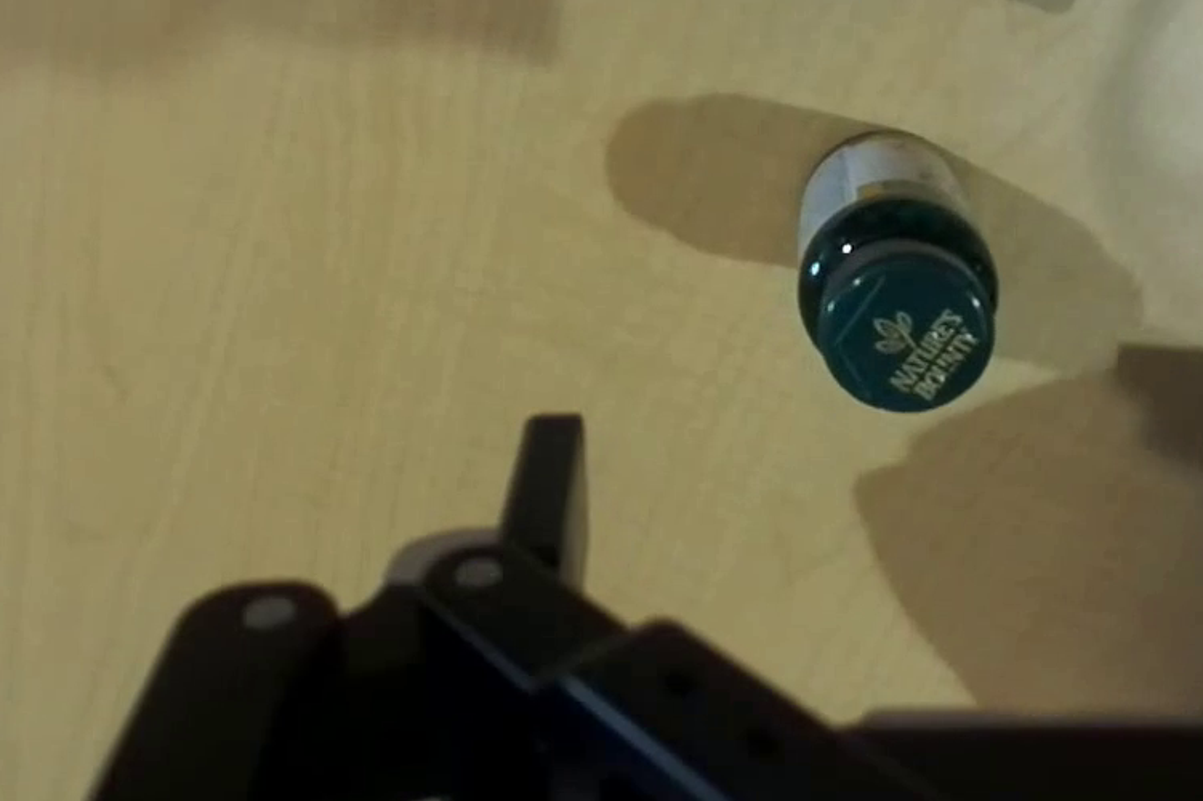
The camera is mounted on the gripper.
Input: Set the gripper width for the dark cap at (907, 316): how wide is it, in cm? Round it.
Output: ~4 cm.
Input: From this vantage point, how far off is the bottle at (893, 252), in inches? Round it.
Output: ~11 in.
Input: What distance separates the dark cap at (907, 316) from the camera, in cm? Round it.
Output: ~27 cm.
